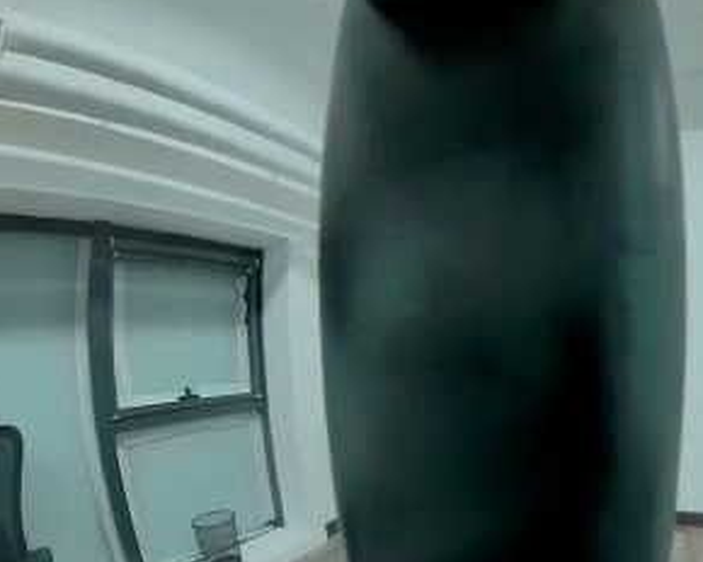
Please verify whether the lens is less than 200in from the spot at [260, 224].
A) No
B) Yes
B)
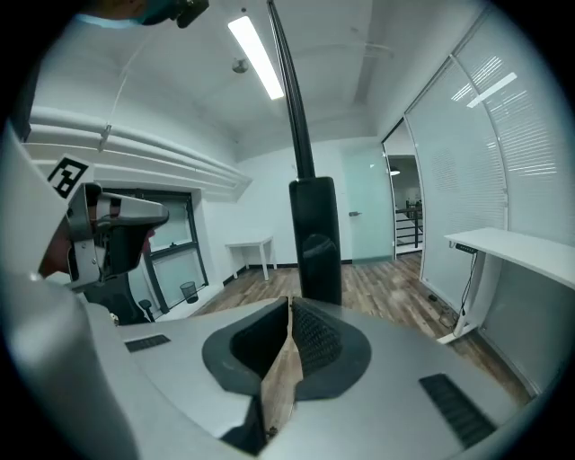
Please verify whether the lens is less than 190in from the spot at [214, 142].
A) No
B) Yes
B)
